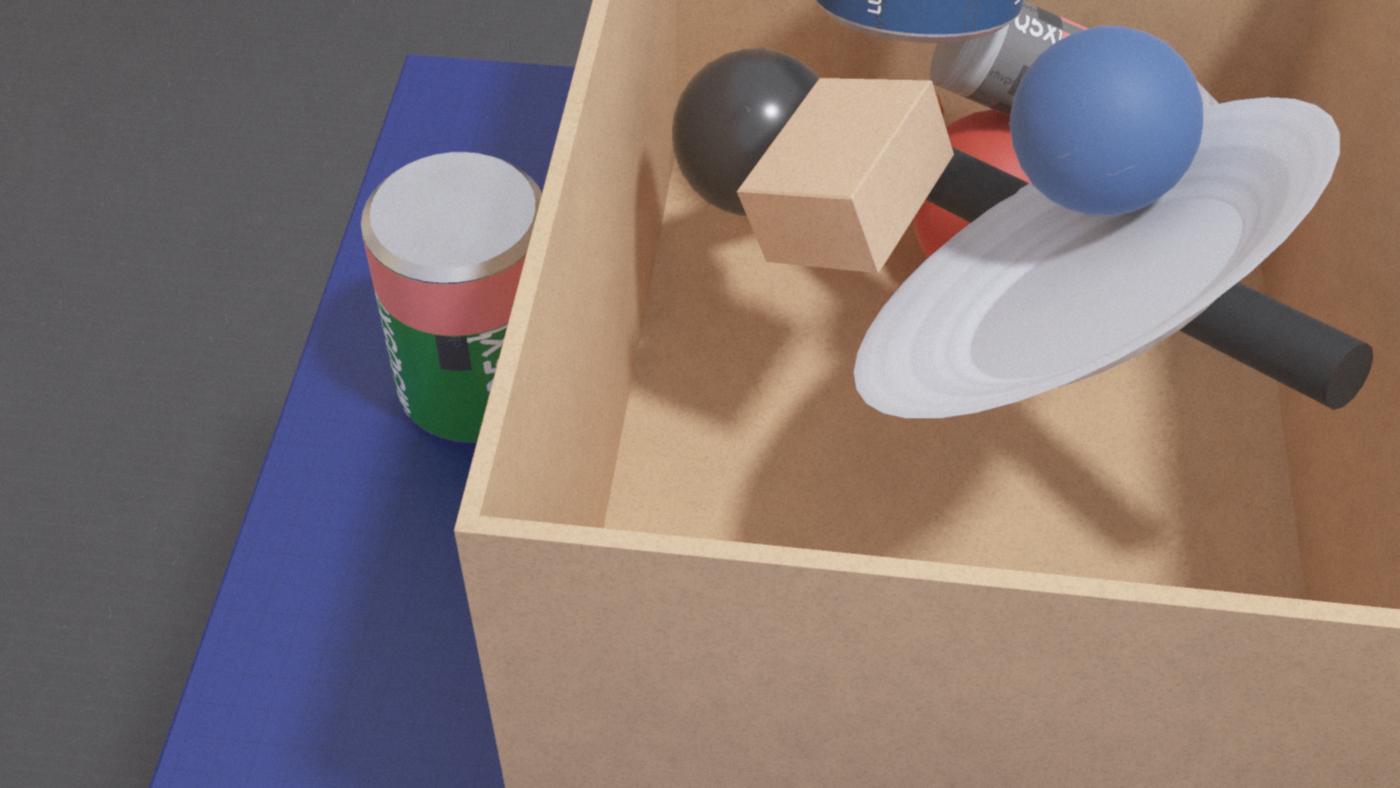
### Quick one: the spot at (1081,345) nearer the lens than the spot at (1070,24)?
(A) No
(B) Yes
B

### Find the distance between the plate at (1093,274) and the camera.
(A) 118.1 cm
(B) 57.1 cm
B

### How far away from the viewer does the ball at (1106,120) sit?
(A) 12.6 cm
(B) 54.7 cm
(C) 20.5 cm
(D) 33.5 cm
B

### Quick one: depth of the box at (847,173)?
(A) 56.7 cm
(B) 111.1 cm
A

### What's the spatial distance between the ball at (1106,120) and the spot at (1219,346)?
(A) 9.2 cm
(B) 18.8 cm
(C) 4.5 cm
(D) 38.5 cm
A

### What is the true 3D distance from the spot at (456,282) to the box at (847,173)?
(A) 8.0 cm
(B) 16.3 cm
B

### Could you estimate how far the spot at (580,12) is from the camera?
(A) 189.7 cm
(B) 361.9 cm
A

